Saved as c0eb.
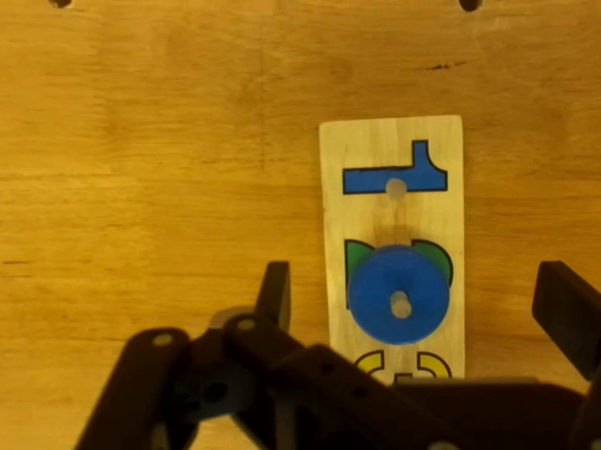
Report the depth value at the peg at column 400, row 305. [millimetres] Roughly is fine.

162 mm

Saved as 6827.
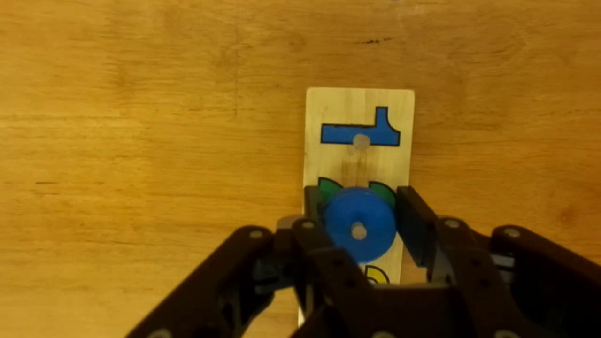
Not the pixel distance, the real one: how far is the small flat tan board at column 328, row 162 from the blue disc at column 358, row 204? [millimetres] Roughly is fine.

34 mm

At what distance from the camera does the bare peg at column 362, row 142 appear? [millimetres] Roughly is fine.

179 mm

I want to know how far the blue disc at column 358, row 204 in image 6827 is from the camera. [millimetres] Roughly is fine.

157 mm

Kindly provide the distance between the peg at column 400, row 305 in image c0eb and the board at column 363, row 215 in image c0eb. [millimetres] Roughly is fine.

40 mm

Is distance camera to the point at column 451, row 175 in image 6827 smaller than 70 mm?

no

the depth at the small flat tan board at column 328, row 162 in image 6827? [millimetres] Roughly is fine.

182 mm

